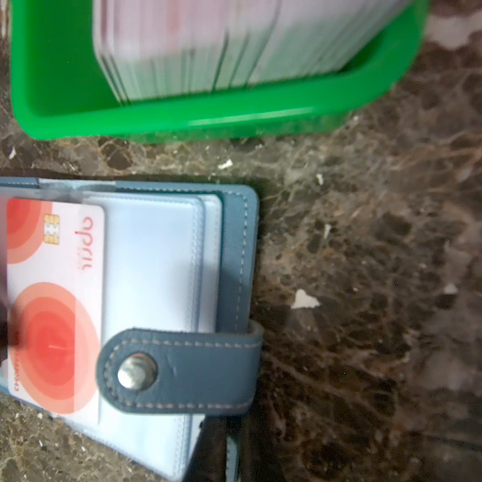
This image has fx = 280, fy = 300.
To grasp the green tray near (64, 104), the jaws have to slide left.
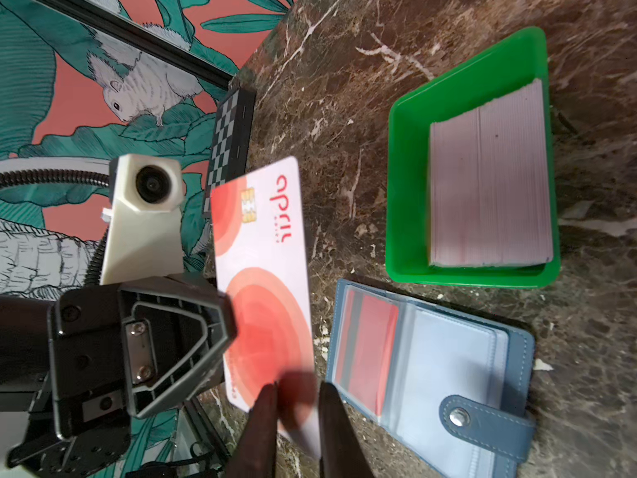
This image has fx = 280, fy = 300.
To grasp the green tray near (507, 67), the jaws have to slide right.
